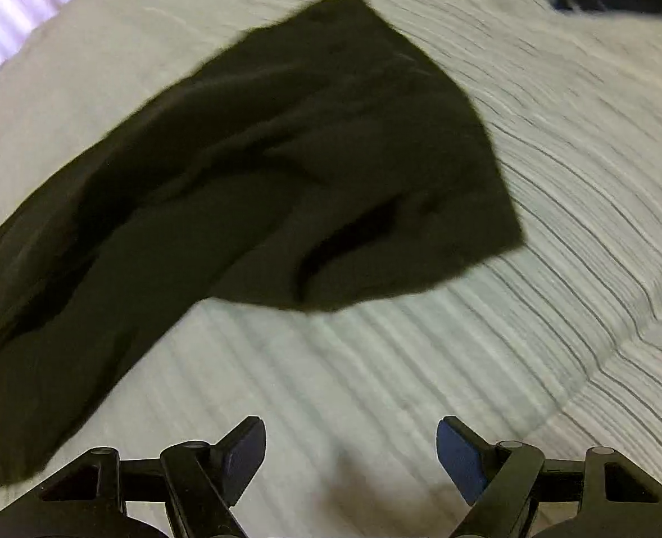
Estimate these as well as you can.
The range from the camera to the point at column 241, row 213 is 326 mm.
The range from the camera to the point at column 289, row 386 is 256 mm.
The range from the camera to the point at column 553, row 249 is 245 mm.
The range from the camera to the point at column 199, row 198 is 344 mm.
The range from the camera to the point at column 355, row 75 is 361 mm.
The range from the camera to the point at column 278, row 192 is 321 mm.
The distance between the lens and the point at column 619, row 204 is 244 mm.
